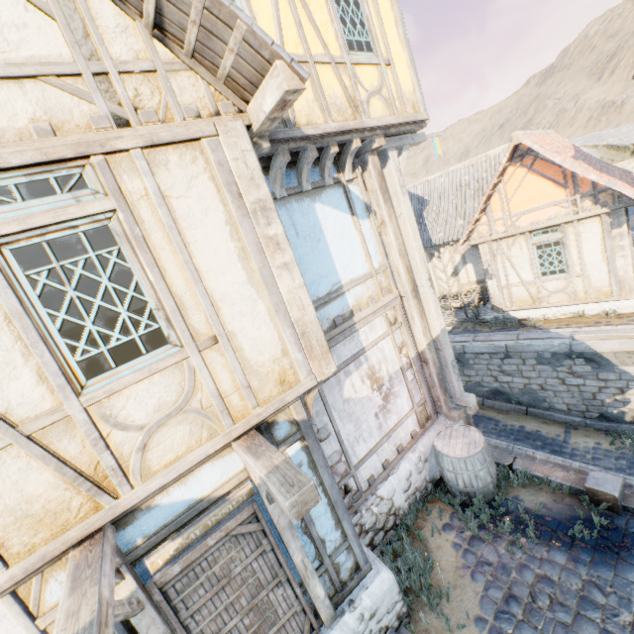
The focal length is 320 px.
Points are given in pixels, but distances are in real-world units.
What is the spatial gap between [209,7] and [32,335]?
3077 millimetres

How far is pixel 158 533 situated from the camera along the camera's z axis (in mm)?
3107

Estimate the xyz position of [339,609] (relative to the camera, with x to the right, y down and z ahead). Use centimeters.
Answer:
(30, 390, 422)

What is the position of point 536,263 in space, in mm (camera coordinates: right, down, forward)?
(7776, -1913, 11234)

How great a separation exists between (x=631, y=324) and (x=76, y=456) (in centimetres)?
1332

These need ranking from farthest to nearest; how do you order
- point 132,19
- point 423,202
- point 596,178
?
point 423,202, point 596,178, point 132,19

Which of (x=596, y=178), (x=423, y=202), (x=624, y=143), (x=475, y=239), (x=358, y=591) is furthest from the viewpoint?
(x=624, y=143)

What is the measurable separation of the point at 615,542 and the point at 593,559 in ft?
1.47

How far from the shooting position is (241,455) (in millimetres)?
3168

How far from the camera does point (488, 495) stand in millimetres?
5914

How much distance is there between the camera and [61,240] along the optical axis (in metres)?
2.57

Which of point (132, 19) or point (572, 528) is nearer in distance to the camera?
point (132, 19)

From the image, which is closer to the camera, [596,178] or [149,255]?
[149,255]

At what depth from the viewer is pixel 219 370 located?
3.24m

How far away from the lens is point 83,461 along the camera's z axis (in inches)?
105

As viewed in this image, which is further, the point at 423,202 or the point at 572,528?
the point at 423,202

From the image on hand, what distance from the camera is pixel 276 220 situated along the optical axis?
3555 mm

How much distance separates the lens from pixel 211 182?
3178 mm

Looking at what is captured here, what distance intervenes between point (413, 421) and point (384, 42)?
715cm

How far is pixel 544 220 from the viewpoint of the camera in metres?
10.4

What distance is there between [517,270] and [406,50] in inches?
347

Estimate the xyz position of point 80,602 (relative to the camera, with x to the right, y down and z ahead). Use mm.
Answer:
(-1539, 1861, 2064)

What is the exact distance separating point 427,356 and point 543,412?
7546mm
